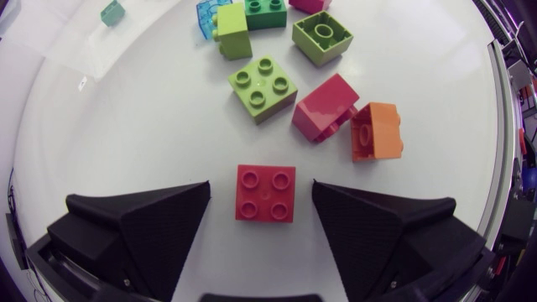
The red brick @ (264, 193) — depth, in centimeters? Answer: Looks like 9.9 centimeters.
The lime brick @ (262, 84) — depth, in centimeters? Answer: Looks like 11.1 centimeters.
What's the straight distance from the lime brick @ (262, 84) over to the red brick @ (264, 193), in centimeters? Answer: That's roughly 6.3 centimeters.
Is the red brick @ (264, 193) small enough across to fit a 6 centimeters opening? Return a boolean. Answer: true
